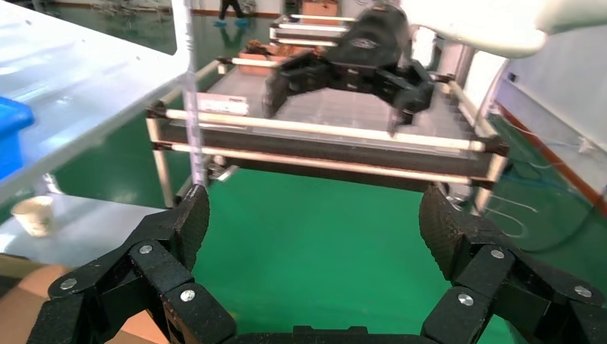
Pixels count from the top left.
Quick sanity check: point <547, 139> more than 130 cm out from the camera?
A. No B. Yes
B
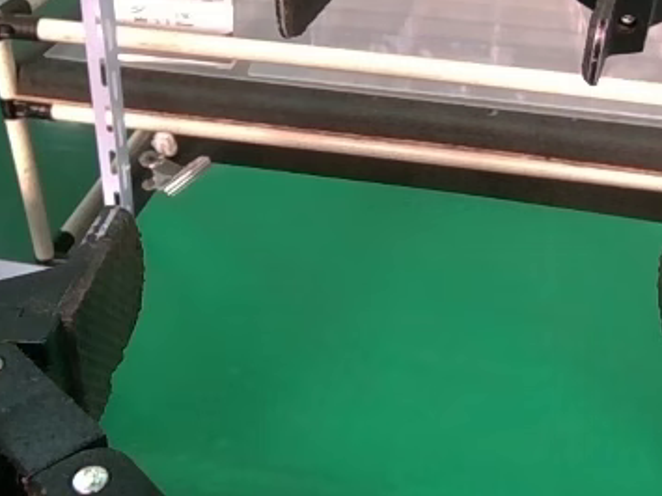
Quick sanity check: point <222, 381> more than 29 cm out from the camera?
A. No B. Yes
B
